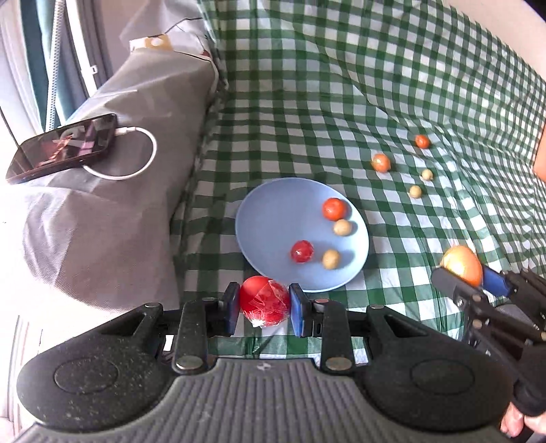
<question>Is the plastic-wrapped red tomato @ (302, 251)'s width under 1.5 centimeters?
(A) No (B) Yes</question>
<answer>(A) No</answer>
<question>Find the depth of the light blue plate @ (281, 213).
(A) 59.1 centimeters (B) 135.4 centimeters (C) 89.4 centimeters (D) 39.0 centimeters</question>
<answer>(D) 39.0 centimeters</answer>
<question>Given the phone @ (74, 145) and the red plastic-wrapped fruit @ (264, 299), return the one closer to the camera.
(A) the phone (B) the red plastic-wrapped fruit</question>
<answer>(B) the red plastic-wrapped fruit</answer>
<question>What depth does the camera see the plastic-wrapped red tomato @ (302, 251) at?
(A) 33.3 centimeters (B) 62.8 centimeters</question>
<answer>(A) 33.3 centimeters</answer>
